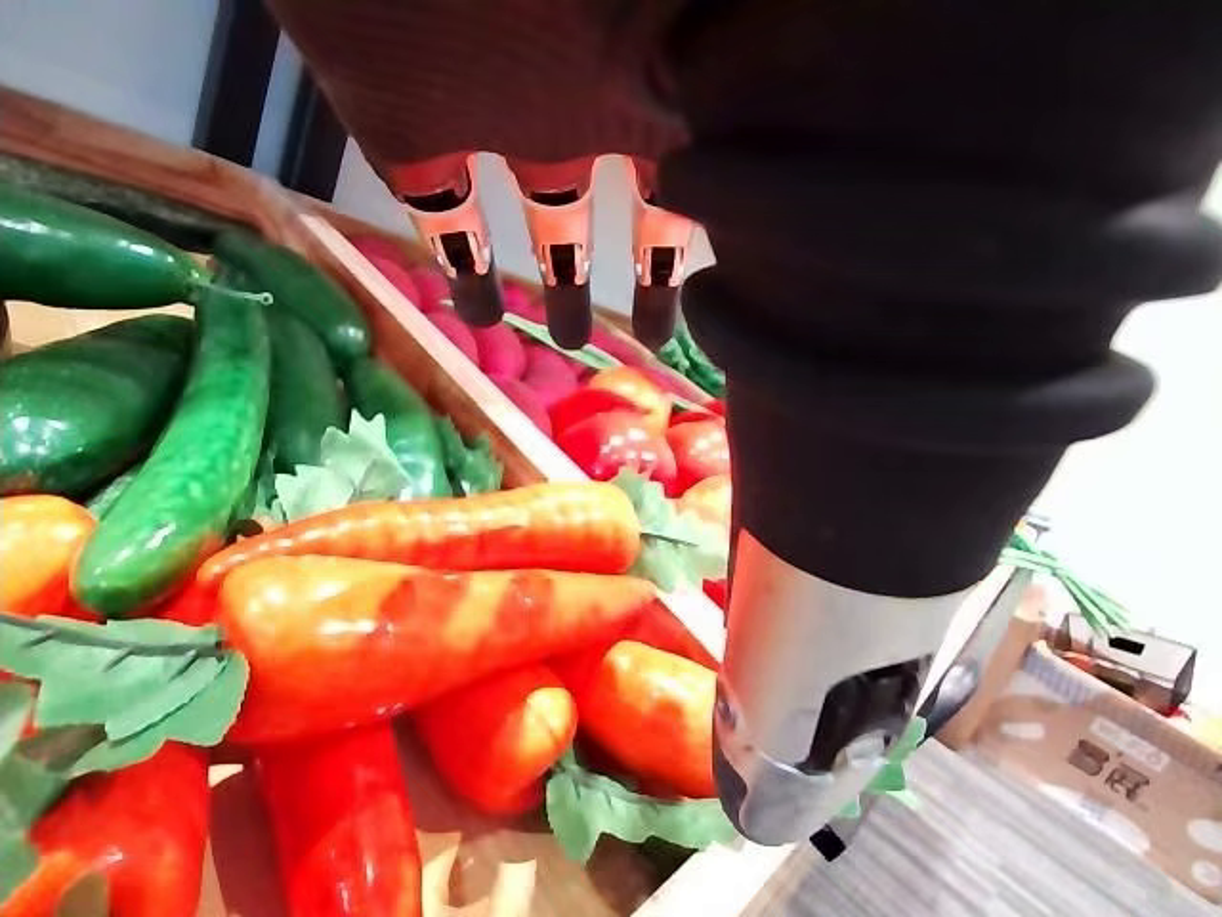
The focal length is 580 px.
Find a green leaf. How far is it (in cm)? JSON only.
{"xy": [592, 807], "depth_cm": 16.4}
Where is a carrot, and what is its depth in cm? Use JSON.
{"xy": [493, 734], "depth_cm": 17.0}
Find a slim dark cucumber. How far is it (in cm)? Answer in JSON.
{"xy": [172, 514], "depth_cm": 14.9}
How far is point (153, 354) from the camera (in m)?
0.236
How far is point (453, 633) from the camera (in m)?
0.156
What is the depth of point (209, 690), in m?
0.113
